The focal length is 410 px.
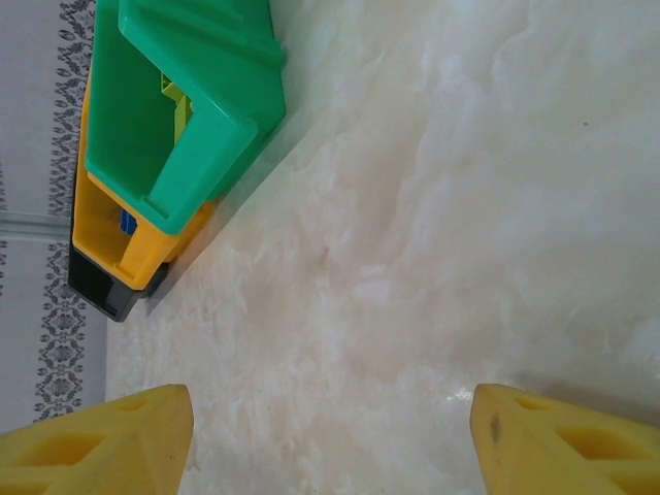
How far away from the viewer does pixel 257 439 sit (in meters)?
0.212

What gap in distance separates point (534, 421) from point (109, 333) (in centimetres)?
78.6

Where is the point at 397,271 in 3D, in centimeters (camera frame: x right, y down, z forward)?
(2.2, 0.7, 13.5)

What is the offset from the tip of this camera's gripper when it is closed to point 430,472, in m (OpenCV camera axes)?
(0.029, 0.030, 0.025)

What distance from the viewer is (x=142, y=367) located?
46.6cm

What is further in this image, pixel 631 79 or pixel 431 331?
pixel 431 331

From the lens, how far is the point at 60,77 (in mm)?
481

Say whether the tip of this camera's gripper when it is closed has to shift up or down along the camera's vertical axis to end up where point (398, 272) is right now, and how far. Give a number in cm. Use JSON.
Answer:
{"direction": "up", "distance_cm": 2.8}

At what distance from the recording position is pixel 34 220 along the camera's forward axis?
0.770m

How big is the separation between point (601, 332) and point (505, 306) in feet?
0.073

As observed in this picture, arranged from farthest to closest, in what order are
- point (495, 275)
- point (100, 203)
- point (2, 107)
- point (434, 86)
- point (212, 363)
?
point (2, 107)
point (100, 203)
point (212, 363)
point (434, 86)
point (495, 275)

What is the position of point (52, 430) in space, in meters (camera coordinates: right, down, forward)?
(-0.048, 0.031, 0.070)

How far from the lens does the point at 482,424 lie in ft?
0.291

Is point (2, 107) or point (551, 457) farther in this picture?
point (2, 107)

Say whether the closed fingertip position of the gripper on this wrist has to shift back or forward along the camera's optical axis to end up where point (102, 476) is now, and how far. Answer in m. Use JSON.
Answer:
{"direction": "back", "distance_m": 0.034}

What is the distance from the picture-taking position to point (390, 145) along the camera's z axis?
14.2 cm

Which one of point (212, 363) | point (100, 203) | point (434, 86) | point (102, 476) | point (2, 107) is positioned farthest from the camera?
point (2, 107)

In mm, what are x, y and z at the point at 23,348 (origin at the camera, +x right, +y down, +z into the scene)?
(-547, 171, 714)

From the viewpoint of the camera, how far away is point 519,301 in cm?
10.0

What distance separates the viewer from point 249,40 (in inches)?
7.76

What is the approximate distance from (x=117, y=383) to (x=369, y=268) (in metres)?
0.613

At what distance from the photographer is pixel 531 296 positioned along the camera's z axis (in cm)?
9.7

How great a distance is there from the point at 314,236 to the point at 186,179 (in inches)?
3.43

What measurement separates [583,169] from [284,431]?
163mm

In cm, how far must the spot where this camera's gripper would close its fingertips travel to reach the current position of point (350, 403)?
6.2

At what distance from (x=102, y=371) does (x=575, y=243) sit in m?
0.866

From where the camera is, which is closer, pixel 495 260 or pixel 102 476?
pixel 102 476
